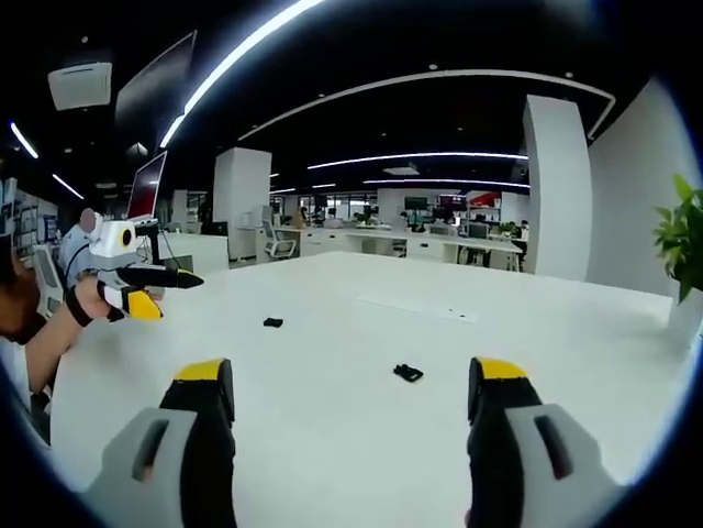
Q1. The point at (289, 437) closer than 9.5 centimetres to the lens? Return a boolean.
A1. false

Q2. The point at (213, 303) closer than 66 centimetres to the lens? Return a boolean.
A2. true

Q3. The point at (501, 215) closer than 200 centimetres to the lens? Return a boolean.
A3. false

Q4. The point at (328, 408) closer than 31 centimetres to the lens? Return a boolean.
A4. true

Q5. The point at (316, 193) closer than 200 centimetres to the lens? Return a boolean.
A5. false

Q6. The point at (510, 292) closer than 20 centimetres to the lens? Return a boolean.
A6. false

